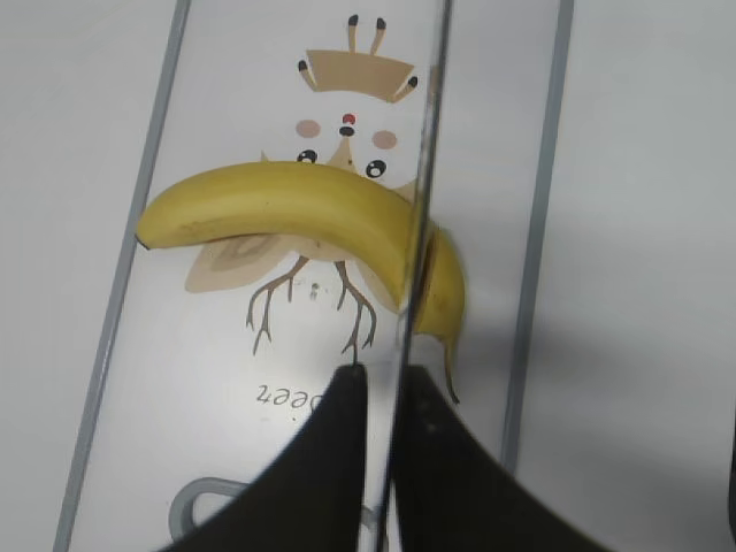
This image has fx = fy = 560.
What's the z-distance of the surface at column 239, row 468 from the camera (cm)? Format: JSON
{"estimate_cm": 9.0}
From the camera, how far is the surface at column 248, row 444 (cm)? Format: JSON
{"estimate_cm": 9.4}
Which of the surface at column 190, row 510 and the surface at column 493, row 75 is at the greater distance from the camera? Format: JSON
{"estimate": "surface at column 493, row 75"}
please estimate depth for the surface at column 207, row 457
Report lengths in cm. Format: JSON
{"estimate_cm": 8.3}
Depth estimate for the surface at column 719, row 217, please. Report lengths in cm. Format: JSON
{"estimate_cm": 30.5}
Estimate the camera's range to the surface at column 568, row 109. Report lengths in cm. Format: JSON
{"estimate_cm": 31.6}
Kindly provide the distance between the surface at column 719, row 217 and the surface at column 207, row 457. Report lengths in cm. Format: JSON
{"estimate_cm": 31.0}
